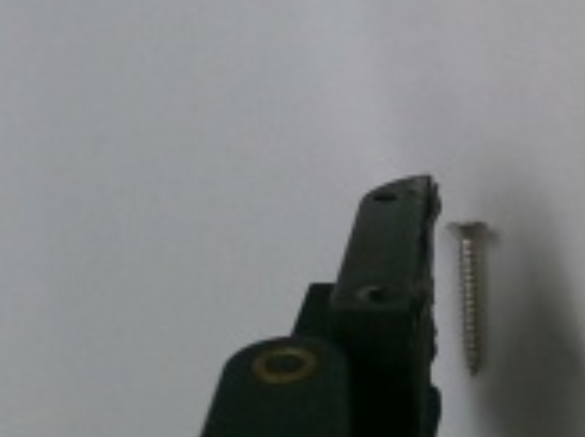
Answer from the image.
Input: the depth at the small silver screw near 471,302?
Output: 13.1 cm.
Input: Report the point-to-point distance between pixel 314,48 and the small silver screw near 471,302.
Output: 5.8 cm.
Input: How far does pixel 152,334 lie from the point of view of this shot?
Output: 14.7 cm.
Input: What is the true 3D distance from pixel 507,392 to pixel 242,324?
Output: 4.8 cm.
